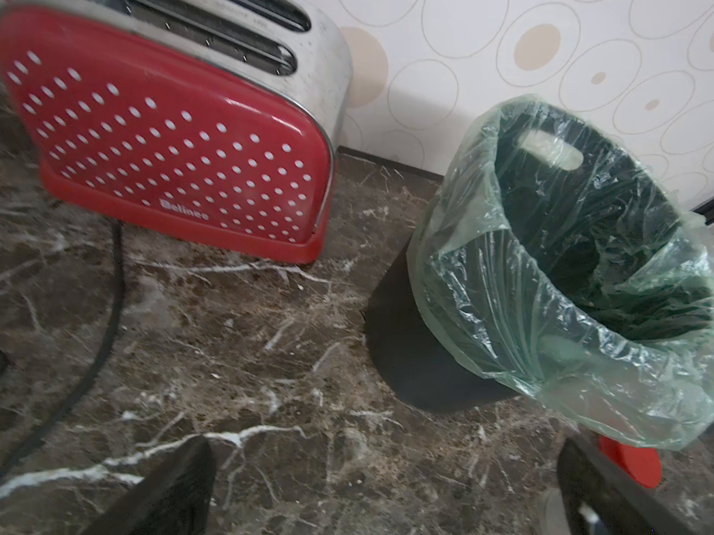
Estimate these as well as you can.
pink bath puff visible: False.
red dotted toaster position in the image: [173, 134]
